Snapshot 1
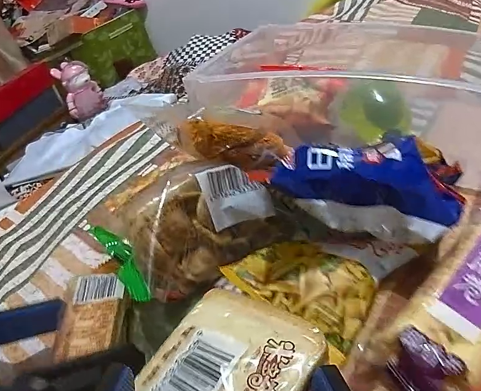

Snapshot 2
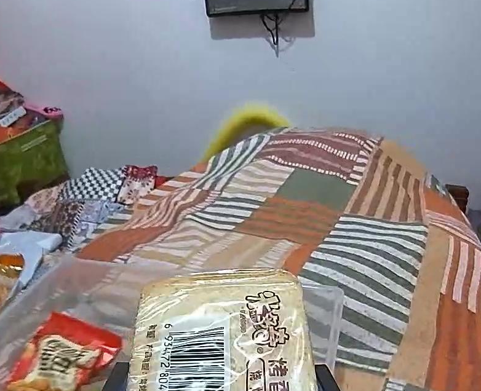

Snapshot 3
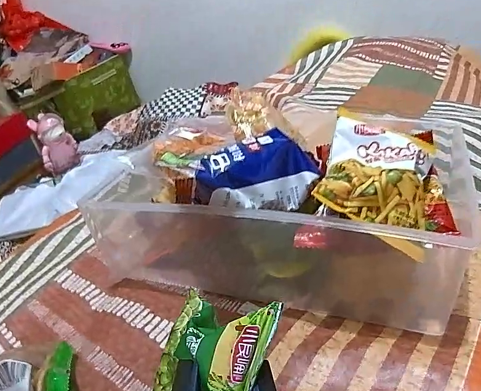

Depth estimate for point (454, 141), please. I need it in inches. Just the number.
9.7
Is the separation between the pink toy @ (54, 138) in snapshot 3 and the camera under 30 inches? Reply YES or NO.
NO
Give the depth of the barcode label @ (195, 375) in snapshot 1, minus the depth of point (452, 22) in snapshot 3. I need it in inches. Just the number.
-45.1
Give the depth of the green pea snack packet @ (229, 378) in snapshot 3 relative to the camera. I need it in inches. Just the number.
3.8
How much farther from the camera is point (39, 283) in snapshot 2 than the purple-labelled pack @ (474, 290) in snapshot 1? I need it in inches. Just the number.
6.6
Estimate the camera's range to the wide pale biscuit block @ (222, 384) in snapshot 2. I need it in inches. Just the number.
3.6
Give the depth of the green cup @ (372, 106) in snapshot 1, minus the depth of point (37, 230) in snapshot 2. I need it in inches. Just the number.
-31.6
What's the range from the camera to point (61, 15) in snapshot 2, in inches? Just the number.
61.8
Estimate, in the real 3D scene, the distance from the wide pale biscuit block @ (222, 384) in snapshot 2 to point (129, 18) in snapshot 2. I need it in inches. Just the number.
68.8
